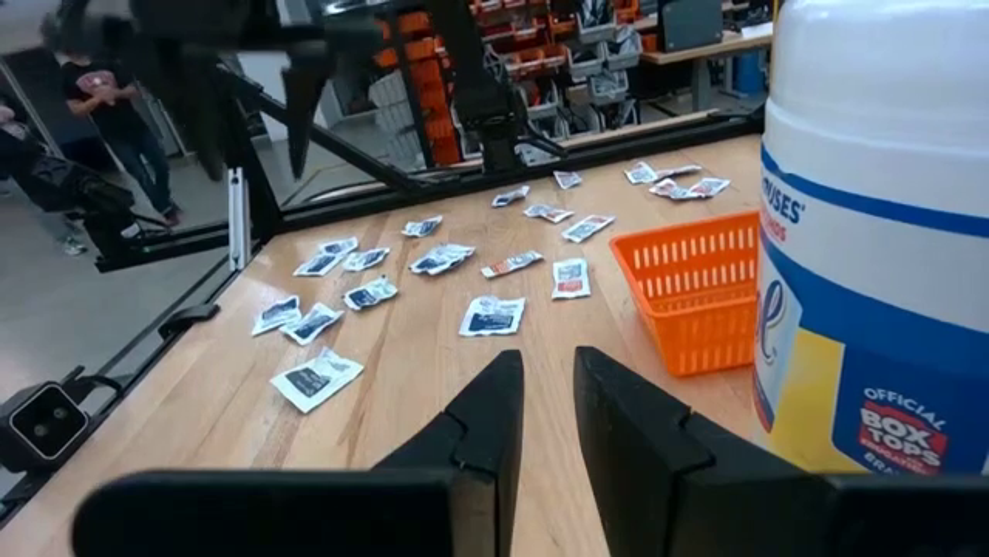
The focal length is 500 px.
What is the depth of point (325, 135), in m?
0.695
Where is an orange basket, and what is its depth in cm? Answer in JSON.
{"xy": [688, 263], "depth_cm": 37.3}
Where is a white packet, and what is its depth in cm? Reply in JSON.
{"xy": [492, 317], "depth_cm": 41.5}
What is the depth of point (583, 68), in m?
2.213
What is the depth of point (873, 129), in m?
0.087
